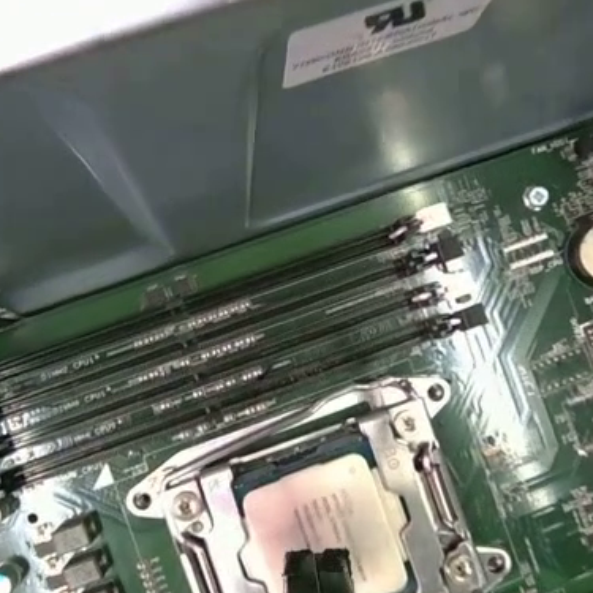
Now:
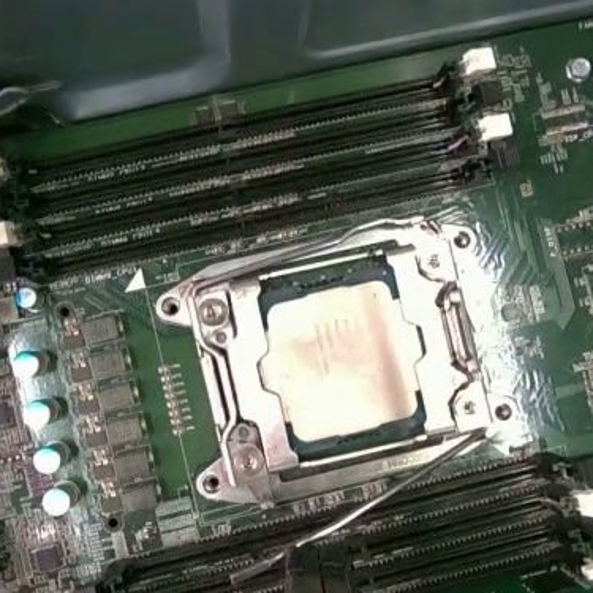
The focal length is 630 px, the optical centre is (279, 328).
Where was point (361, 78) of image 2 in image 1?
[313, 236]
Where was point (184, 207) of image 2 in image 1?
[144, 396]
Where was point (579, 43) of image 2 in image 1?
[534, 170]
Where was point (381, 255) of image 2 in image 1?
[354, 423]
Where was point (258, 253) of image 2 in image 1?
[227, 433]
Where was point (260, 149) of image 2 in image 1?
[215, 327]
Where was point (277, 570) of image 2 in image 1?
out of view
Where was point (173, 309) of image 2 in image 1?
[144, 502]
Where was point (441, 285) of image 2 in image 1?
[419, 446]
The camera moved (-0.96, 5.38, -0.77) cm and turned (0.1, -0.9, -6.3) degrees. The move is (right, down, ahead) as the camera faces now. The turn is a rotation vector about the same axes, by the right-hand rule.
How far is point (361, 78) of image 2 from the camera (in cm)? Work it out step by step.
Match in image 1: (313, 236)
Lens distortion: small
Without the rotation = (313, 236) rotated by (-0.1, 0.9, 6.3) degrees = (333, 242)
Parallax in y = 242 − 78 = 164 px
Pixels from centre = 242 − 328 = -86 px
Depth = (focal length × move down − pixels from centre × move ahead) / parallax = (630 × 5.38 − (-86) × (-0.77)) / 164 = (3389.4 − 66.22) / 164 = 3323.18 / 164 = 20.3 cm
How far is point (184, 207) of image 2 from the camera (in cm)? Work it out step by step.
Match in image 1: (144, 396)
Lens distortion: small
Without the rotation = (144, 396) rotated by (-0.1, 0.9, 6.3) degrees = (148, 382)
Parallax in y = 382 − 207 = 175 px
Pixels from centre = 382 − 328 = 54 px
Depth = (focal length × move down − pixels from centre × move ahead) / parallax = (630 × 5.38 − 54 × (-0.77)) / 175 = (3389.4 − (-41.58)) / 175 = 3430.98 / 175 = 19.6 cm
